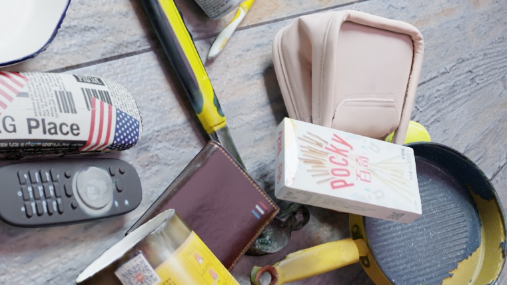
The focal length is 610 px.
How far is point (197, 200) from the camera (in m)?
0.539
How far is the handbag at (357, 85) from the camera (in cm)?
73.1
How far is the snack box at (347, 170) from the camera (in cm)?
64.2
